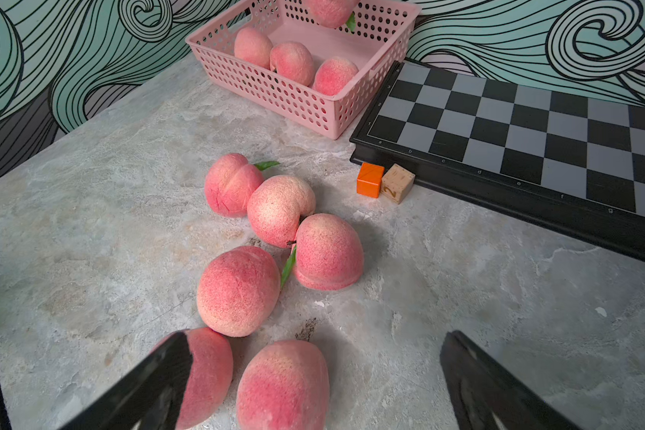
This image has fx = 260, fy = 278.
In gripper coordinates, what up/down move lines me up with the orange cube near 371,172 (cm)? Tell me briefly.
You'd move 2.9 cm down.
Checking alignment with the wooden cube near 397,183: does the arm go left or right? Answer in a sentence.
The wooden cube near 397,183 is positioned to the gripper's right.
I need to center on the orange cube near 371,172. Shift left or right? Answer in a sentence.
In the photo, the orange cube near 371,172 is found to the right of the gripper.
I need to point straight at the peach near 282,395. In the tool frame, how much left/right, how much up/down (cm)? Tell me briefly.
You'd move 2.2 cm to the left and 12.0 cm down.
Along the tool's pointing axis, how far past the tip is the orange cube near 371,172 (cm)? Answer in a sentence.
The orange cube near 371,172 lies ahead of the gripper tips, along the gripper axis, by 24.4 cm.
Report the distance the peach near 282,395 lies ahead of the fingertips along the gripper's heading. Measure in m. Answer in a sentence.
Only counting the approach direction, the peach near 282,395 is forward of the fingertip plane by 0.047 m.
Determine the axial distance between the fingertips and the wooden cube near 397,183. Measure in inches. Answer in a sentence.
Ignoring sideways offset, the wooden cube near 397,183 is ahead of the fingertips along the approach axis by 8.9 in.
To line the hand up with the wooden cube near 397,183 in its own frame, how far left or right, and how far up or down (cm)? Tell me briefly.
Move 10.2 cm to the right and 3.5 cm down.
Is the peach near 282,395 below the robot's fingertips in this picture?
Yes.
